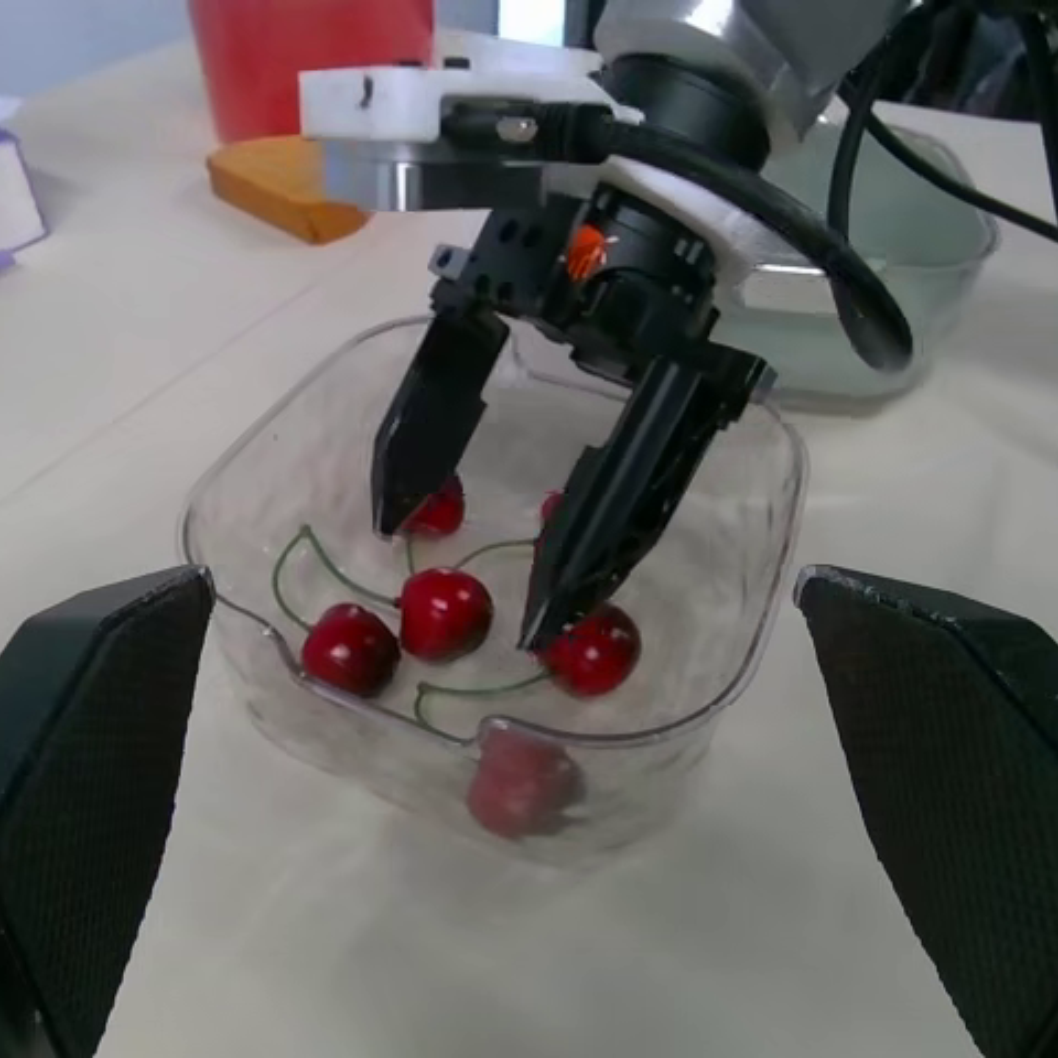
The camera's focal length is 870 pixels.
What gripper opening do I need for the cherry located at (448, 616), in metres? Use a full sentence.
The width of the cherry located at (448, 616) is 0.030 m.
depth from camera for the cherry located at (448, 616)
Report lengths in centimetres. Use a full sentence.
From the viewpoint of this photo, the cherry located at (448, 616) is 27.0 cm away.
